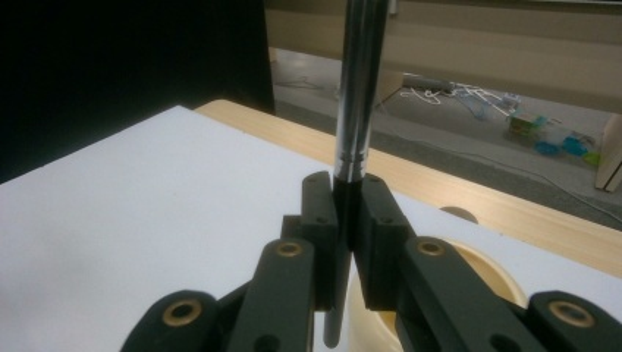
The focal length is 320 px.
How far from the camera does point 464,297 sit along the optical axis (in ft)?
0.178

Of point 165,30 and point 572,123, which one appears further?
point 572,123

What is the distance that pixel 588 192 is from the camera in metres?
1.388

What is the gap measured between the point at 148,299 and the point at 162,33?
97.9 centimetres

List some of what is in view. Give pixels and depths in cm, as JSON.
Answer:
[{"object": "shaft", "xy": [360, 88], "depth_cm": 7.3}]

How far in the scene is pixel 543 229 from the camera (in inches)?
14.56

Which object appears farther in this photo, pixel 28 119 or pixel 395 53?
pixel 395 53

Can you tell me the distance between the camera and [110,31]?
35.53 inches

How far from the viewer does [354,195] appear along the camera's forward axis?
0.090m

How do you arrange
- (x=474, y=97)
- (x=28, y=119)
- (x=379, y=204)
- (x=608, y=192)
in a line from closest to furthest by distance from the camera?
(x=379, y=204), (x=28, y=119), (x=608, y=192), (x=474, y=97)

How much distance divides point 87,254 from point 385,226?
15.28 inches

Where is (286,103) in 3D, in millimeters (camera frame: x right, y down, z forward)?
(-164, -500, 2200)

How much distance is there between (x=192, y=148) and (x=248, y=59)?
3.124 feet

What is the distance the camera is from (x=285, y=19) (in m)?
1.910

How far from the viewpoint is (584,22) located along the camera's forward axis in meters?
1.195

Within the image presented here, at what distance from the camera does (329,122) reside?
77.14 inches

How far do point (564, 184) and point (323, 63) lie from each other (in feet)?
6.362

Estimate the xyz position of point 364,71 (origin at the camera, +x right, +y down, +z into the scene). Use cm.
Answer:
(1.2, -2.3, 7.1)
